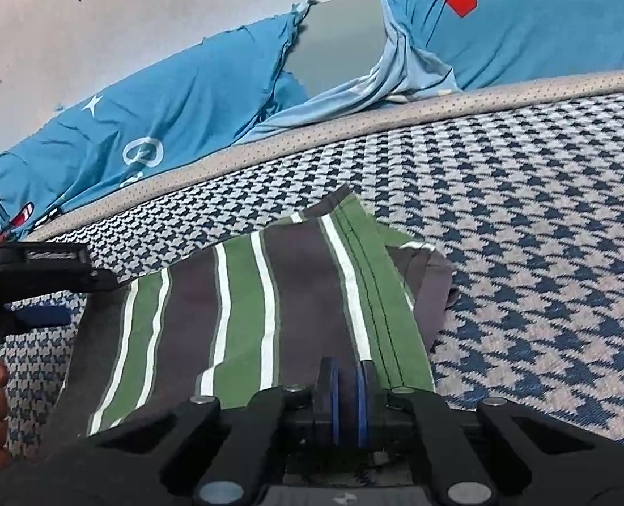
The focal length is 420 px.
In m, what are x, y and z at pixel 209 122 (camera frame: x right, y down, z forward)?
(-0.138, -0.175, 0.538)

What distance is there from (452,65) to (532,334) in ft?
1.241

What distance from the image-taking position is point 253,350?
0.193 metres

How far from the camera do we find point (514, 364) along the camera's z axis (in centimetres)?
18.1

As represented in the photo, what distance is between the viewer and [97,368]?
0.244 meters

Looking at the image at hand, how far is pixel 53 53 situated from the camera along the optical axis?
23.62 inches

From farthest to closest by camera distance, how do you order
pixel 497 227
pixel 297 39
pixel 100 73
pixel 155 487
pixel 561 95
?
pixel 100 73 → pixel 297 39 → pixel 561 95 → pixel 497 227 → pixel 155 487

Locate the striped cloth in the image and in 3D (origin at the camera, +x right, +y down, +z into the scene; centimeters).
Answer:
(251, 307), at (-3.5, 3.1, 24.1)

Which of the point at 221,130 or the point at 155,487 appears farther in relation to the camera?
the point at 221,130

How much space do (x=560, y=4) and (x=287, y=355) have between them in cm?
52.3

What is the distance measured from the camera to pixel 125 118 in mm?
563

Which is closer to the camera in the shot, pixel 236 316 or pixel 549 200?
pixel 236 316

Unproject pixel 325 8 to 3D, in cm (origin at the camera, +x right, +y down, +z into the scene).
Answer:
(1.2, -31.0, 47.0)

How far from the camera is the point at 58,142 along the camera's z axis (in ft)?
1.964

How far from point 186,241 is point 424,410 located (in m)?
0.358

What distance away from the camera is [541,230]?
0.252 metres

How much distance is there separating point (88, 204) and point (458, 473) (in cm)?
67.9

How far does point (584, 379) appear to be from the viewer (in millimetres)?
157
